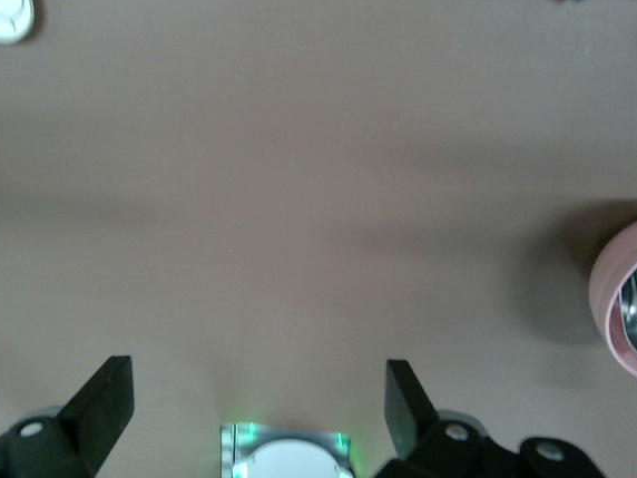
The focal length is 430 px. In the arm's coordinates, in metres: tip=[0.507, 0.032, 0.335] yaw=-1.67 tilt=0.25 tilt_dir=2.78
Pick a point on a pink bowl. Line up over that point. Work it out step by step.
Pink bowl: pixel (620, 257)
Going straight down, the gripper lands at: (297, 160)
Gap right in the image ≈ 0.323 m
Gap up in the image ≈ -0.081 m
Image right, in the arm's axes = (cos(yaw), sin(yaw)) = (cos(-1.67), sin(-1.67)) = (-0.099, -0.995)
Image up, in the arm's axes = (-sin(yaw), cos(yaw)) = (0.995, -0.099)
Move = gap right * image right + gap up * image up = 0.323 * (-0.099, -0.995) + (-0.081) * (0.995, -0.099) = (-0.113, -0.313) m
Target = tip + move = (0.507, 0.032) + (-0.113, -0.313) = (0.394, -0.281) m
Distance to move = sqrt((-0.113)^2 + (-0.313)^2) = 0.333 m
Lined up before moving (within 0.02 m)? 0.333 >= 0.02, so no
